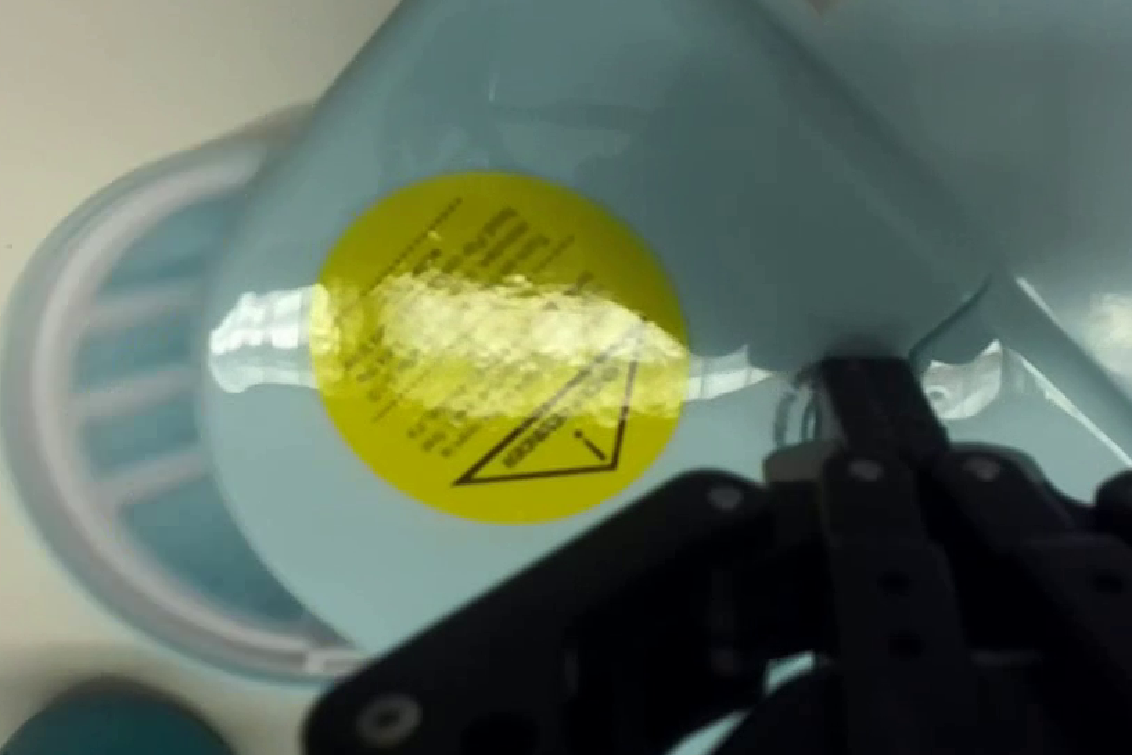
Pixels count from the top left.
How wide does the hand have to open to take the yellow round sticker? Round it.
Somewhere near 6 centimeters.
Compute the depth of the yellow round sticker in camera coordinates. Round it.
I'd say 17 centimeters.
